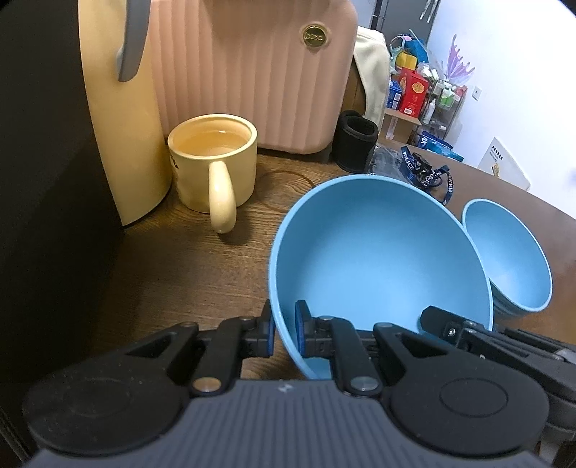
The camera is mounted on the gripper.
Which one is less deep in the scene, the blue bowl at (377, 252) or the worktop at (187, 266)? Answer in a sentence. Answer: Depth-wise, of the blue bowl at (377, 252) and the worktop at (187, 266), the nearer is the blue bowl.
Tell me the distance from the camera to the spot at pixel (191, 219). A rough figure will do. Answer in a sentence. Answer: Relative to the camera, the spot at pixel (191, 219) sits at a depth of 29 cm.
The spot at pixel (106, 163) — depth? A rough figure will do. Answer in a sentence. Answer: The spot at pixel (106, 163) has a depth from the camera of 20 cm.
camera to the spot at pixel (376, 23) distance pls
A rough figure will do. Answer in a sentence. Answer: The distance from the camera to the spot at pixel (376, 23) is 201 cm.
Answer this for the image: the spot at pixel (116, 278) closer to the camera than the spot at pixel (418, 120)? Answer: yes
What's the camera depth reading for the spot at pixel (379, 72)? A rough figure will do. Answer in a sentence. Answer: From where the picture was taken, the spot at pixel (379, 72) is about 48 cm away.
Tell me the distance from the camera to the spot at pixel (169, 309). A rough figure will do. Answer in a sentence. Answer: The camera sees the spot at pixel (169, 309) at a depth of 22 cm.
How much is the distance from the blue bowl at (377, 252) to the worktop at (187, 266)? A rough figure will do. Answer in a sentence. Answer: Going straight from the blue bowl at (377, 252) to the worktop at (187, 266) covers 18 cm.
